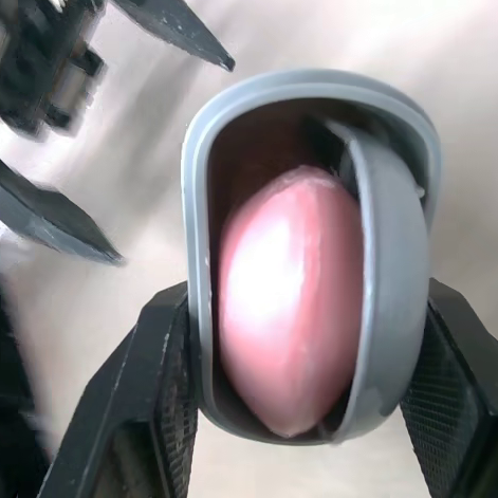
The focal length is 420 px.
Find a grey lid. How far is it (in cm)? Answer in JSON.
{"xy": [387, 256], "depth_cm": 5.5}
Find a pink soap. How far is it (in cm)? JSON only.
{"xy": [288, 298], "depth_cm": 5.6}
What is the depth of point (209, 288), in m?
0.065
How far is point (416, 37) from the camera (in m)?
0.152
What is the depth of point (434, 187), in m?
0.070
